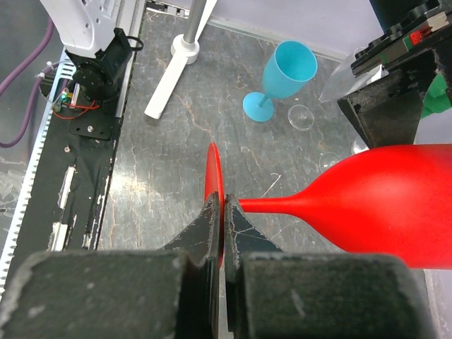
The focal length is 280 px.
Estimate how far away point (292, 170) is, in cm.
59.9
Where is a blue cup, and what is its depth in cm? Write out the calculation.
Pixel: (291, 67)
Endpoints: (245, 112), (308, 49)
Apparent span = sqrt((308 - 245)**2 + (112 - 49)**2) = 89 px
Actual span ~ 18.1 cm
Distance from the camera = focal length * actual span / apparent span = 280 * 18.1 / 89 = 56.9 cm
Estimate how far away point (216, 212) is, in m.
0.112
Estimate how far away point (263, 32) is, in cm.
68.9
